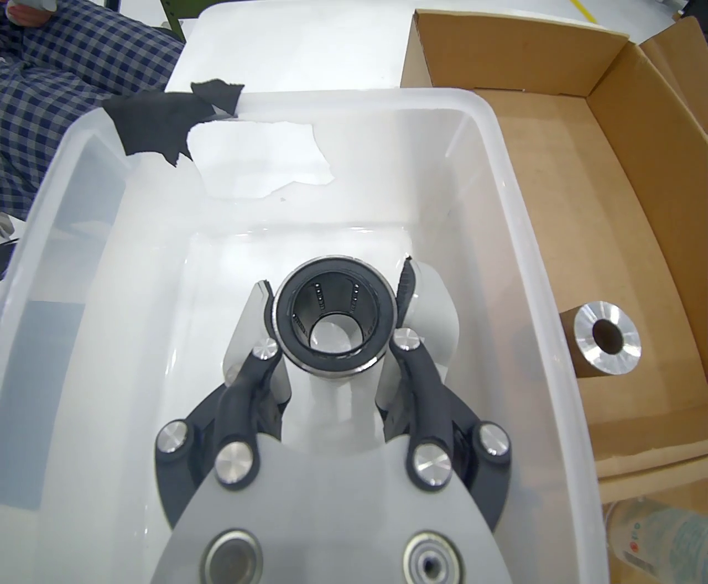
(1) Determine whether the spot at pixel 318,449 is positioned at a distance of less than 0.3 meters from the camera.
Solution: yes
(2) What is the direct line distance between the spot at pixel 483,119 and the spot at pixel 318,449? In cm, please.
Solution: Close to 19.1 centimeters.
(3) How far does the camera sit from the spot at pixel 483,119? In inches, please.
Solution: Roughly 4.4 inches from the viewpoint.
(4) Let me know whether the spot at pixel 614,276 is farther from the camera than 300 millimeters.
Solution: no
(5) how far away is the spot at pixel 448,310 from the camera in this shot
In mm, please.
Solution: I'd say 100 millimeters.
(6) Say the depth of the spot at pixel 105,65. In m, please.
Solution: Somewhere near 0.355 meters.
